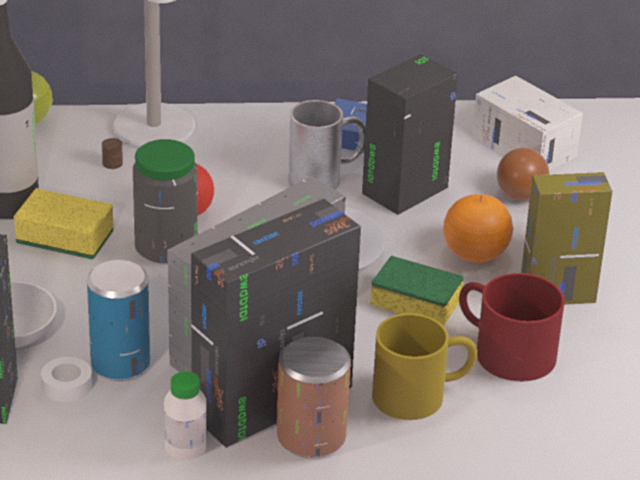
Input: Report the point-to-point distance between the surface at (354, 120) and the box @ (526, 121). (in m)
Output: 0.22m
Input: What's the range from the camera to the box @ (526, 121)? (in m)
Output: 2.44m
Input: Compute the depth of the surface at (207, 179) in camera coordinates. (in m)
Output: 2.33m
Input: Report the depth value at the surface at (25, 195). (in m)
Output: 2.33m
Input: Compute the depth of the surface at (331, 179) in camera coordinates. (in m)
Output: 2.40m
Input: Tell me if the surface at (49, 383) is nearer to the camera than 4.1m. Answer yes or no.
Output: Yes
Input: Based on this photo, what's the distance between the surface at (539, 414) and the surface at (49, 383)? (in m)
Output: 0.53m
